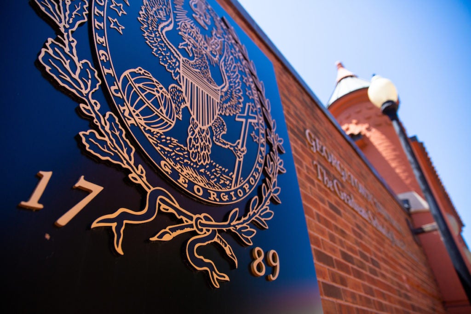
The engraved globe — depth? (in metres) 1.51 metres
